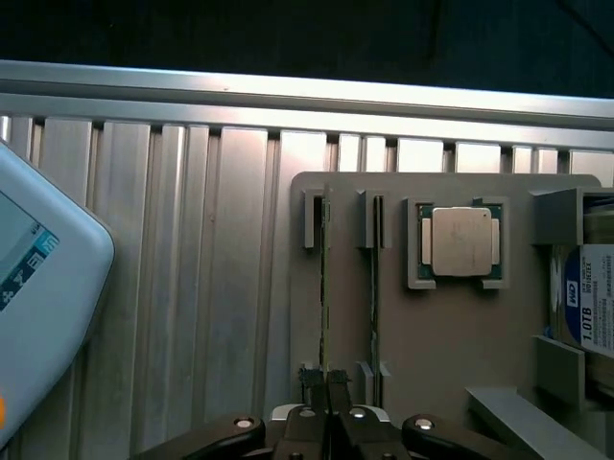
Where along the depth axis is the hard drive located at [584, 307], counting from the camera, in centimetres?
21.2
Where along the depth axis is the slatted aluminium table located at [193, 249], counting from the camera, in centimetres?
25.3
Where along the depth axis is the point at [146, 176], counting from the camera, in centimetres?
25.3
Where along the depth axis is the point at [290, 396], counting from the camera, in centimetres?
24.8
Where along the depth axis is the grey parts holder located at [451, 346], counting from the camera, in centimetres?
24.6
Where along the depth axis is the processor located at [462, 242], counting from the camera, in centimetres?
23.3
